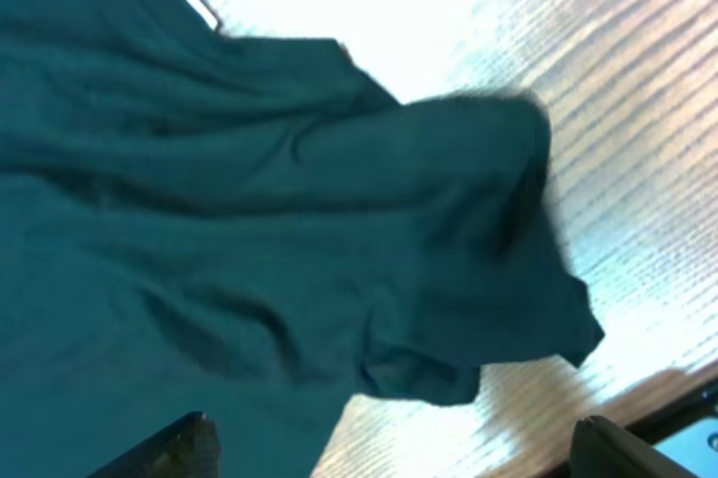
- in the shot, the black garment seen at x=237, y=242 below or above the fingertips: Above
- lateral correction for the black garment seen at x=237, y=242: Left
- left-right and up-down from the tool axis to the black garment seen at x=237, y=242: Left 0.09 m, then down 0.04 m
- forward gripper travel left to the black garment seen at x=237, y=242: 0.20 m
